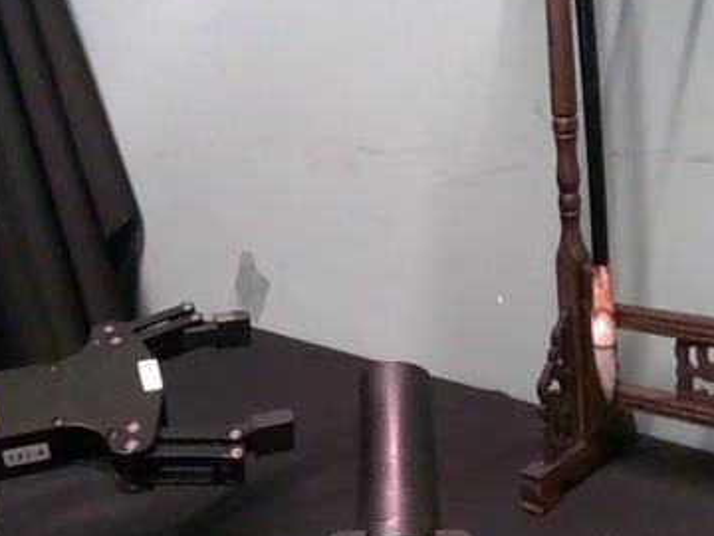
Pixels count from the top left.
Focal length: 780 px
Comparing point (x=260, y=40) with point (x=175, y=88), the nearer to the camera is point (x=260, y=40).
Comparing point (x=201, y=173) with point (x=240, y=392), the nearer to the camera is point (x=240, y=392).
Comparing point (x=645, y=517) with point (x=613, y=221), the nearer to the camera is point (x=645, y=517).
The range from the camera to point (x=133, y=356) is 34.8 centimetres.
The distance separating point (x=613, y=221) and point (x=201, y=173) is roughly 49.1 centimetres.
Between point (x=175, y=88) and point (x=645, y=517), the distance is 63.2 centimetres.
